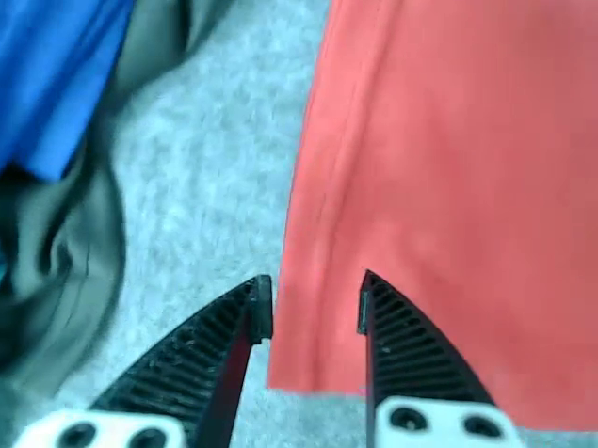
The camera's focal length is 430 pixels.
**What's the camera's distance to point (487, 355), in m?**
0.157 metres

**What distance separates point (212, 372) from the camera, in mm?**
89 millimetres

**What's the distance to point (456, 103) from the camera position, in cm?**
14.3 centimetres

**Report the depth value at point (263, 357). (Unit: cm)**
17.7 centimetres

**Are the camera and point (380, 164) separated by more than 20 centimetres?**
no

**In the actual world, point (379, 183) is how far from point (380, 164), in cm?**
0.7 centimetres

